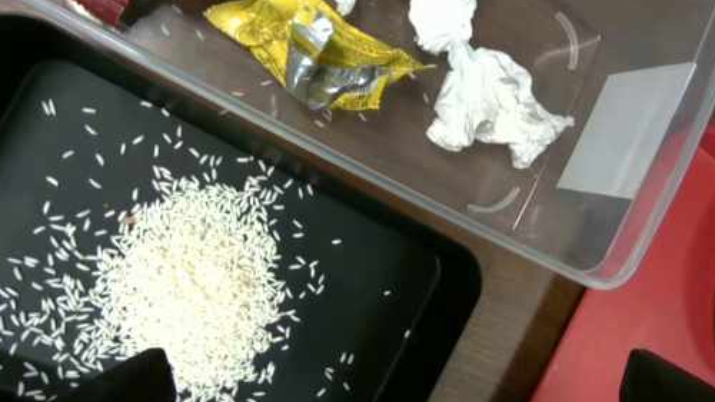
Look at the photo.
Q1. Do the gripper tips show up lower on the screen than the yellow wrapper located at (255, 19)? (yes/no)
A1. Yes

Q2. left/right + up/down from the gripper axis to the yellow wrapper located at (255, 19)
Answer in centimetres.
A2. 7.8 left, 5.5 up

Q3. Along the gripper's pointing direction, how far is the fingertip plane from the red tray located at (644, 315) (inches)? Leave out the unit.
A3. 8.2

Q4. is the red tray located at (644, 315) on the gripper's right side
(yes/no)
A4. Yes

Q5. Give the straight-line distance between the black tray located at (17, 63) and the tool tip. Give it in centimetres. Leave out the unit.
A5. 24.4

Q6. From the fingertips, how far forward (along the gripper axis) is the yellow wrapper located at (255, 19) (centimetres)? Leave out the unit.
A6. 19.4

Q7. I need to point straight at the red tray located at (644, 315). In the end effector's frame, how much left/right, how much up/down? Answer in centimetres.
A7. 18.4 right, 15.5 down

